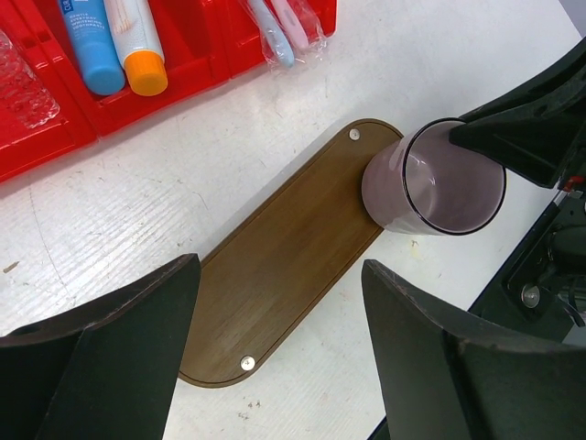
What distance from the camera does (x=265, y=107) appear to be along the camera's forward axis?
0.354 m

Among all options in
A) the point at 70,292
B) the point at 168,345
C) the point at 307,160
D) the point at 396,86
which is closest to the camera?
the point at 168,345

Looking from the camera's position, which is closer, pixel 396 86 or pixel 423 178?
pixel 423 178

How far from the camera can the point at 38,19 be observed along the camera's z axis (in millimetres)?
226

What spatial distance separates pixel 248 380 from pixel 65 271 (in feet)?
0.601

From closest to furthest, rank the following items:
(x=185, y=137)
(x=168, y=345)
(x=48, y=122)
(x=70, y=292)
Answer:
(x=168, y=345), (x=48, y=122), (x=70, y=292), (x=185, y=137)

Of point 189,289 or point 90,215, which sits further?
point 90,215

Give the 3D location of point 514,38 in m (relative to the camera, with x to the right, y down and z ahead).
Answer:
(0.292, -0.244, 0.466)

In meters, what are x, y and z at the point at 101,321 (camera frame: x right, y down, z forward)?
(-0.043, 0.022, 0.081)

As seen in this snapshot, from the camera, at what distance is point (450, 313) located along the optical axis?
0.088 metres

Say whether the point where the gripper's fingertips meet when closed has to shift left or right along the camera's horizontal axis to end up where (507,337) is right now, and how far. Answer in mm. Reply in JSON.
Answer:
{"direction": "right", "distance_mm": 48}

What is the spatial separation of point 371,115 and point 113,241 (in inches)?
11.22

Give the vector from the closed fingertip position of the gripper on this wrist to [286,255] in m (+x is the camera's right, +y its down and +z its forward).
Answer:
(0.001, 0.011, 0.172)

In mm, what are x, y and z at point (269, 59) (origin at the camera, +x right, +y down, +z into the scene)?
(-18, -136, 295)

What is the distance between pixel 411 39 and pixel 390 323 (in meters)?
0.409

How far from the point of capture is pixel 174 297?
0.121m

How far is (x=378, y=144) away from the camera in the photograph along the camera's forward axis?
360 millimetres

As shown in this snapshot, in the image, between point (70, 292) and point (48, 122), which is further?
point (70, 292)

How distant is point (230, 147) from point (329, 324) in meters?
0.197

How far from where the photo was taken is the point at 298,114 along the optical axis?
364 mm

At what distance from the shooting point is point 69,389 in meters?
0.065

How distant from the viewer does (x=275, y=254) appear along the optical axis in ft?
1.046

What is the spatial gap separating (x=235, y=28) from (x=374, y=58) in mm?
174

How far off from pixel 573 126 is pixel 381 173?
12.9 cm

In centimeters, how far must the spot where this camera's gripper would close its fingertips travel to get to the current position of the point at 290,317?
18.2

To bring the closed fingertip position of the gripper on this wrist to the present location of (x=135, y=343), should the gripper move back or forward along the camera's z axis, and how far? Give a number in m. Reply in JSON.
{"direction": "back", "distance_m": 0.057}

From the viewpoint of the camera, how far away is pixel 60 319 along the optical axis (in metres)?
0.082
